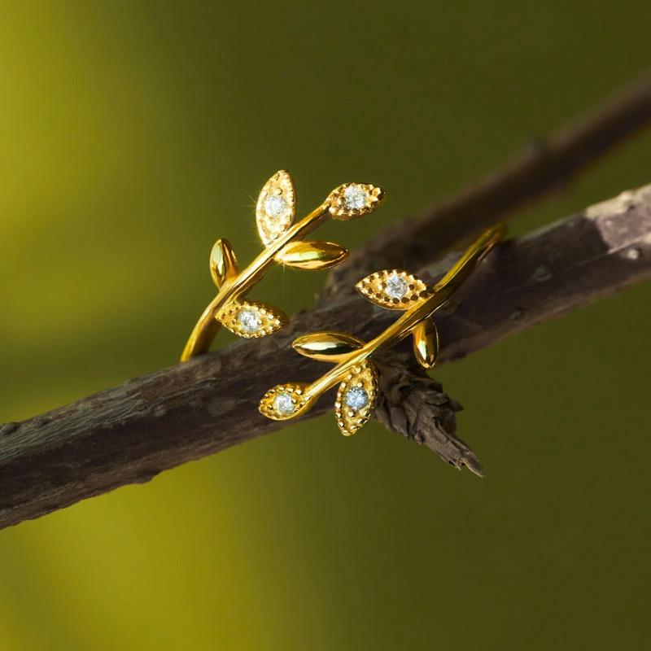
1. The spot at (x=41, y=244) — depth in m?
0.092
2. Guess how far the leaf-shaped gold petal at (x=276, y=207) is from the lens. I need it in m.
0.073
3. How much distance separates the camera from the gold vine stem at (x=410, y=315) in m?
0.071
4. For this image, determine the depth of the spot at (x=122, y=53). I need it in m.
0.094
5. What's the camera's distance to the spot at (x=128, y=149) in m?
0.096
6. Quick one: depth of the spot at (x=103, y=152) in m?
0.095
